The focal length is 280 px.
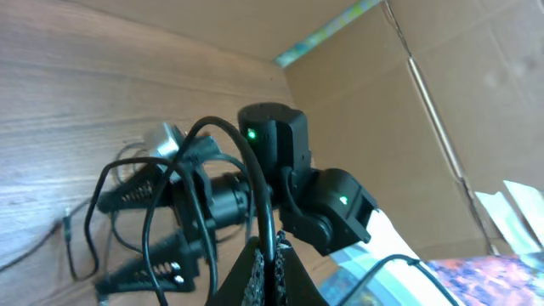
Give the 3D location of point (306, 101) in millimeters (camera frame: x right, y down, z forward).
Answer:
(131, -203, 1084)

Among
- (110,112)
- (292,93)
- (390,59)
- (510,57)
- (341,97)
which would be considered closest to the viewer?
(110,112)

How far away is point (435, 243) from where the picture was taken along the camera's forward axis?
83.7 centimetres

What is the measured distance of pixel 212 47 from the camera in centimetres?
85.8

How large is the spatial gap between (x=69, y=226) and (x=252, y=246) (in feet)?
1.633

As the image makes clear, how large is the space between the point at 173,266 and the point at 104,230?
0.318 meters

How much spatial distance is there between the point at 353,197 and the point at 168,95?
54.5cm

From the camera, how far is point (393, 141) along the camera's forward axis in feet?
2.938

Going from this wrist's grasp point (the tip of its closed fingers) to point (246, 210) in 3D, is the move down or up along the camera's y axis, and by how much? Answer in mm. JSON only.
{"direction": "down", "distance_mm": 28}

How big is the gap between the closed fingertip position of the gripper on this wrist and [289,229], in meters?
0.201

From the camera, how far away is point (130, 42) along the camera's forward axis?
25.47 inches

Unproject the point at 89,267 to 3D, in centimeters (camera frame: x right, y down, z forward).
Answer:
(-30.2, 18.7, 44.9)

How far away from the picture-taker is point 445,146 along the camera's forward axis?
80.8cm

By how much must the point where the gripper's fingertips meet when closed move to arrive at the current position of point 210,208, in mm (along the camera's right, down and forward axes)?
(-62, 22, 182)

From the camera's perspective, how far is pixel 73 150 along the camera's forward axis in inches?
19.20

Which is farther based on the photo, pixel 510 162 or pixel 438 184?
pixel 438 184

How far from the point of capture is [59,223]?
1.445 feet

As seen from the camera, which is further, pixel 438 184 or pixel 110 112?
pixel 438 184

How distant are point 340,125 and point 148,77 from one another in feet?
2.126

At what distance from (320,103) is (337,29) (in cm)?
26.7

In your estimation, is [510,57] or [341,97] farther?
[341,97]

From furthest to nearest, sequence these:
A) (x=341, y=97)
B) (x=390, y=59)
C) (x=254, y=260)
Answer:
(x=341, y=97)
(x=390, y=59)
(x=254, y=260)

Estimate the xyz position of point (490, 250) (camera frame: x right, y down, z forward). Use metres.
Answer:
(0.603, 0.269, 0.759)

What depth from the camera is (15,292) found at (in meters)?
0.381

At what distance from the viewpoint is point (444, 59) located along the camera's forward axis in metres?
0.795

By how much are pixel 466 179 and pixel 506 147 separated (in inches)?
4.98

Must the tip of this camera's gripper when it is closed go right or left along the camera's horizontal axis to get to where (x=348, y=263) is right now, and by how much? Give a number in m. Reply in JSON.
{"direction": "right", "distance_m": 0.080}
